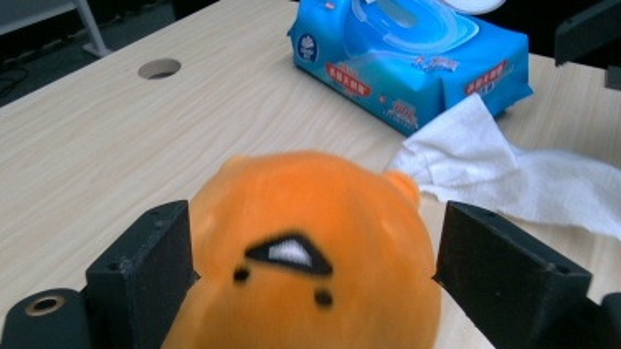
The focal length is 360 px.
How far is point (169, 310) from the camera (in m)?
0.081
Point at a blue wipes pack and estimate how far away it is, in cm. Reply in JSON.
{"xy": [403, 53], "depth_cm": 29.6}
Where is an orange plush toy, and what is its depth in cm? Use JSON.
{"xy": [306, 320], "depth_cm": 10.5}
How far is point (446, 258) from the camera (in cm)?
9.7
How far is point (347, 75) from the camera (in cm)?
32.9
